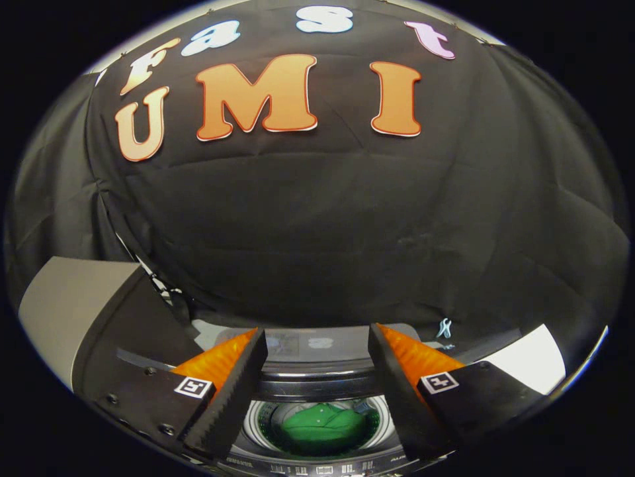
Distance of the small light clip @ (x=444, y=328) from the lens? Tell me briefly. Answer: The distance from the camera to the small light clip @ (x=444, y=328) is 0.953 m.
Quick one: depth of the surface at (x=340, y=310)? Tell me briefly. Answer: From the viewpoint of this photo, the surface at (x=340, y=310) is 0.919 m away.
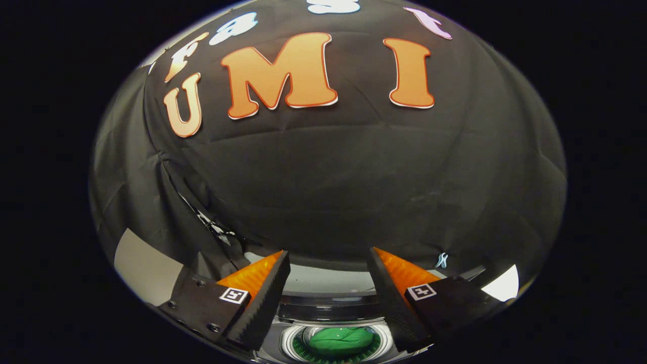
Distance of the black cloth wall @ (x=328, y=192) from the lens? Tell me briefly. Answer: The distance from the camera to the black cloth wall @ (x=328, y=192) is 0.620 m.
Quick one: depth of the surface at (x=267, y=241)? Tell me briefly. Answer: From the viewpoint of this photo, the surface at (x=267, y=241) is 0.905 m away.
